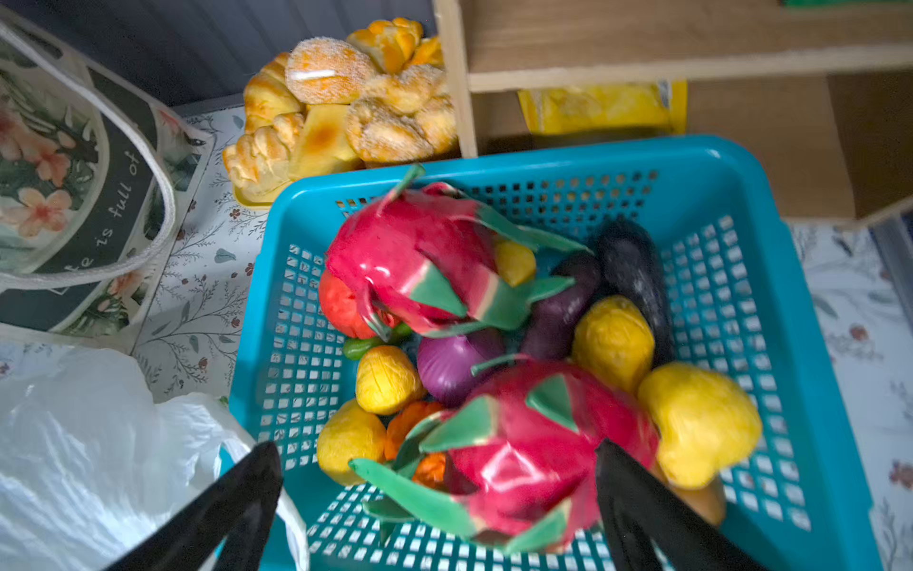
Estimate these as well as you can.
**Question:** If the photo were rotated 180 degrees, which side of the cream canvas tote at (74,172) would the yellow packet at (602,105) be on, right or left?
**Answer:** left

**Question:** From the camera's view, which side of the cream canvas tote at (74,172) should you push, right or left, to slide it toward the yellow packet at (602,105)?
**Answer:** left

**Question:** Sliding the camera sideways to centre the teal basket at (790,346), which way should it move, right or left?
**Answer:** right

